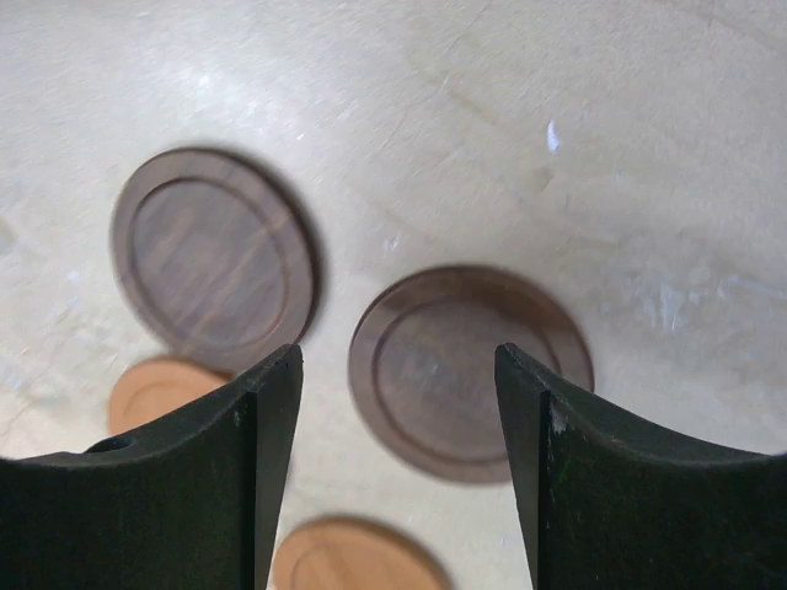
Determine the left-right offset of the reddish-brown coaster at (154,387) from the fingertips.
A: 11 centimetres right
B: 11 centimetres left
=> B: 11 centimetres left
Side of the dark brown coaster at (427,338) with respect to the end effector: left or right?
A: right
B: left
=> A: right
how far ahead of the gripper tips is the dark brown coaster at (427,338) along its axis
A: 2 centimetres
B: 4 centimetres
=> A: 2 centimetres
From where this photo was taken, how far away is the reddish-brown coaster at (154,387)?
A: 46 centimetres
B: 97 centimetres
C: 22 centimetres
D: 204 centimetres
=> C: 22 centimetres
